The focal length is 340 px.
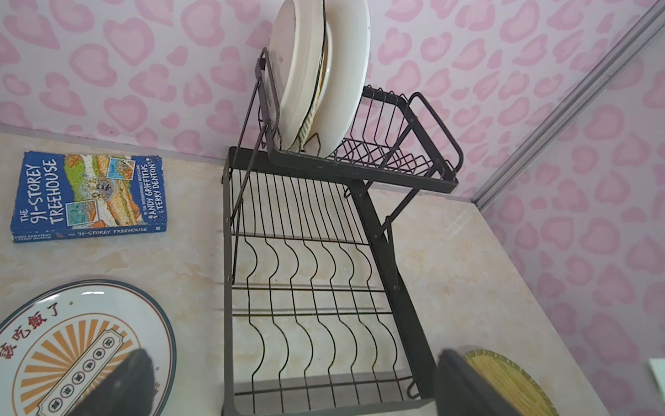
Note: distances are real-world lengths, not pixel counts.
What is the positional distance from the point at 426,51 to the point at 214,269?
53.0 centimetres

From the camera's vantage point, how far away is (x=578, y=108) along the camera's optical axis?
0.80 meters

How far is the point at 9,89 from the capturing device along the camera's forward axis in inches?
18.88

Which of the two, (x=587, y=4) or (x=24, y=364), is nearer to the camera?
(x=24, y=364)

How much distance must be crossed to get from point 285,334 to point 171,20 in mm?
482

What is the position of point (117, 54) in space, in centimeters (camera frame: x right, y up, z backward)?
(-35.2, 23.4, -48.9)

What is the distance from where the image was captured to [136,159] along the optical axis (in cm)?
53.0

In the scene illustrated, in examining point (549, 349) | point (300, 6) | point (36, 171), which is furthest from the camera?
point (549, 349)

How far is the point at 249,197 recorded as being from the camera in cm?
63.0

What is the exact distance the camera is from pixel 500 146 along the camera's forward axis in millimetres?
880

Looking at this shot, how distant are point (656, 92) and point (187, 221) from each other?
2.955ft

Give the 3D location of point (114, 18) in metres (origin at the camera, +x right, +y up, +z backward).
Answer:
(-0.333, 0.271, -0.452)

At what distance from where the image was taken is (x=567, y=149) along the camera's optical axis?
0.84m

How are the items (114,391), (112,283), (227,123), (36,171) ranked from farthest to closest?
(227,123) > (36,171) > (112,283) > (114,391)

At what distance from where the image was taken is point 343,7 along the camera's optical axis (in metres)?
0.35

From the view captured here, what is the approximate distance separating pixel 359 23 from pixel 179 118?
1.364 ft

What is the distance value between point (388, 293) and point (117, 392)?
555mm

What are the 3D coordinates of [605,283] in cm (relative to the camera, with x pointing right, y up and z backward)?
(54.1, -13.6, -76.7)

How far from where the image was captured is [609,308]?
75.9cm

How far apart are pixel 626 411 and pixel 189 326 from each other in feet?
2.65

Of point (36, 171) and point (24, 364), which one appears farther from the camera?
point (36, 171)

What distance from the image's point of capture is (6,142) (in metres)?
0.48

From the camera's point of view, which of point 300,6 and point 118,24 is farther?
point 118,24
